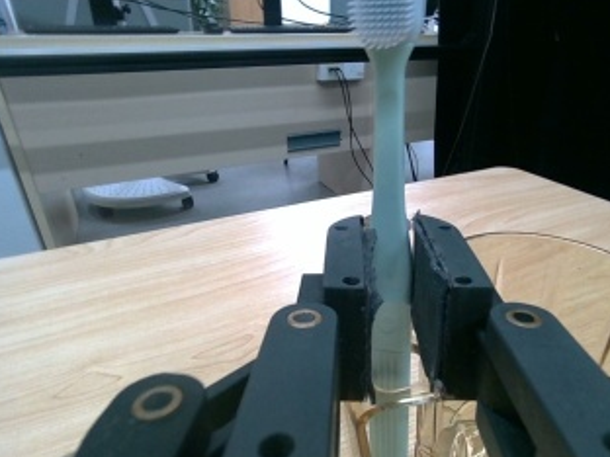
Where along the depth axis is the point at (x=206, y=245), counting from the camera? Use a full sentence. The camera sees the point at (x=206, y=245) at a depth of 1.3 feet.
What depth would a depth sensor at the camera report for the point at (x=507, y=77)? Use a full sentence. Seen from the camera, the point at (x=507, y=77) lies at a depth of 4.3 feet.
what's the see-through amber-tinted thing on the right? It looks like a clear, amber-tinted cup or similar container with a round rim.
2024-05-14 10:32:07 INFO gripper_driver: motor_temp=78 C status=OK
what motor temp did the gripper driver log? It logged a motor temp of 78 C.
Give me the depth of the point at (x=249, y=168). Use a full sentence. The point at (x=249, y=168) appears at a camera distance of 8.2 feet.
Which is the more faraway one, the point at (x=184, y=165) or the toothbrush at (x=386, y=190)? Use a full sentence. Comparing the toothbrush at (x=386, y=190) and the point at (x=184, y=165), the more distant object is the point at (x=184, y=165).
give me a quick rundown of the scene A black two-jaw gripper is holding a pale green toothbrush upright over a light wood-grain table. A clear amber-tinted container sits at the lower right. Behind the table there's an office-like area with a desk, hanging cables and a white base on casters.
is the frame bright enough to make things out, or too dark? It's bright enough to make out the main objects, though the right background is very dark.
